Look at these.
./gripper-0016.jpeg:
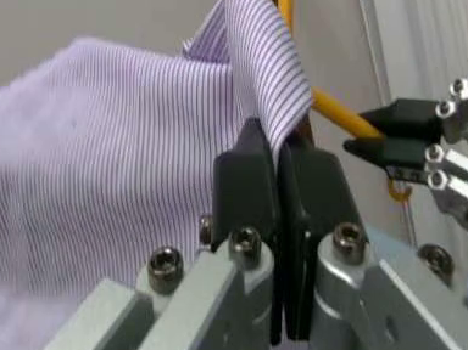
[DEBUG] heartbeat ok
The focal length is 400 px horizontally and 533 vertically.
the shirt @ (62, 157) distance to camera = 17.9 cm.
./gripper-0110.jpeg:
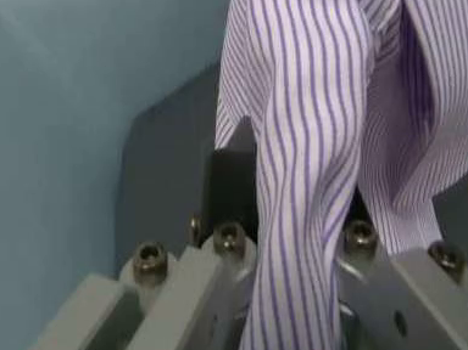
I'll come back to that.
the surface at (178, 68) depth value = 80.2 cm.
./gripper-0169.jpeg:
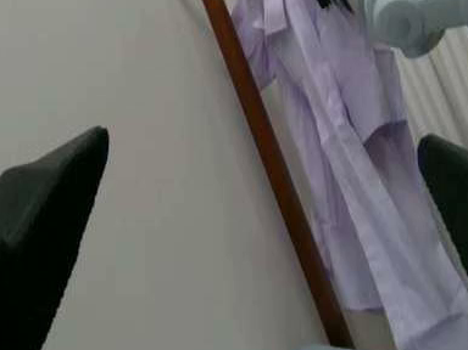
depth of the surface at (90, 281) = 54.8 cm.
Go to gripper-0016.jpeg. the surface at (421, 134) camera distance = 25.5 cm.
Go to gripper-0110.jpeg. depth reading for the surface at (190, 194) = 70.6 cm.
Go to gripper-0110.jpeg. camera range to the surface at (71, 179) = 72.9 cm.
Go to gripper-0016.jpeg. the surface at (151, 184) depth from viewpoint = 17.2 cm.
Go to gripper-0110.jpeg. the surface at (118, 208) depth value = 80.3 cm.
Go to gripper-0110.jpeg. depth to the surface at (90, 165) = 78.4 cm.
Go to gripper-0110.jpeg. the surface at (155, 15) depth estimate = 72.8 cm.
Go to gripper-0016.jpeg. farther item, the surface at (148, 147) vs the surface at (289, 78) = The surface at (148, 147).
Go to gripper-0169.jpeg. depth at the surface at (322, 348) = 77.9 cm.
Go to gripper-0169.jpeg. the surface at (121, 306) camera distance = 56.7 cm.
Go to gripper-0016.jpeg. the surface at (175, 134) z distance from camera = 17.4 cm.
